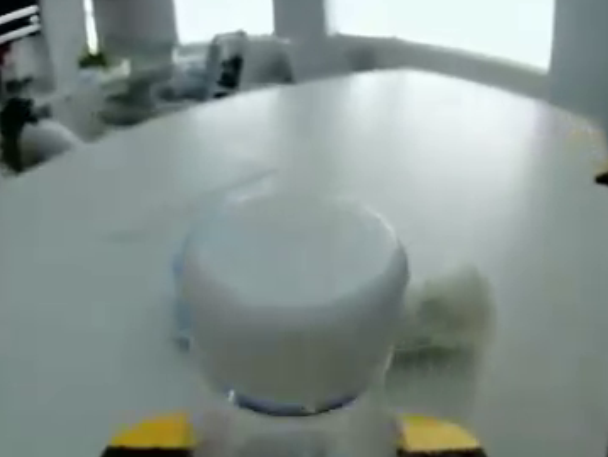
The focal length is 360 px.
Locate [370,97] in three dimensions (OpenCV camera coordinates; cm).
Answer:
(21.4, -42.7, 110.2)

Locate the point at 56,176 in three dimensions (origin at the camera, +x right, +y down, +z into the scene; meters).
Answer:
(-0.540, -0.129, 0.654)

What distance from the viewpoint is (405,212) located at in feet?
1.567

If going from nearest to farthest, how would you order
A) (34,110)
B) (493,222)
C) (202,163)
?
(493,222), (202,163), (34,110)

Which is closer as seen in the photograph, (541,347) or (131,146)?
(541,347)

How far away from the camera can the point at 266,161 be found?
634 mm

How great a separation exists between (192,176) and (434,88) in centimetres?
115.1

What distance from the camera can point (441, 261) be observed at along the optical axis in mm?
386

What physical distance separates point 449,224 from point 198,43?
419.7cm

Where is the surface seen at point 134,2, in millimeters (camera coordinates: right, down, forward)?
(-2375, -3376, 4065)

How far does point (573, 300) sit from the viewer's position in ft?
1.055

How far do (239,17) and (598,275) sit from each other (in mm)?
3812

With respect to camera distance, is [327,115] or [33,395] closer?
[33,395]

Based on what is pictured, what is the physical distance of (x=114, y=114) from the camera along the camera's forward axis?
97.61 inches

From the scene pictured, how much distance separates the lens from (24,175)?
2.292ft

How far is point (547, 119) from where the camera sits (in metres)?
1.099

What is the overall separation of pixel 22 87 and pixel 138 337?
18.003 ft

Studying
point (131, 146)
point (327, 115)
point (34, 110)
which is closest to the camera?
point (131, 146)

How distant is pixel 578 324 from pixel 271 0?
334.5 centimetres

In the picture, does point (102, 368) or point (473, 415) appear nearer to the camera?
point (473, 415)

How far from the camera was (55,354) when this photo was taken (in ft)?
0.879

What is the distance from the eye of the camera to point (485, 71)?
1970 mm

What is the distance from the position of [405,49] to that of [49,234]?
250.8 cm
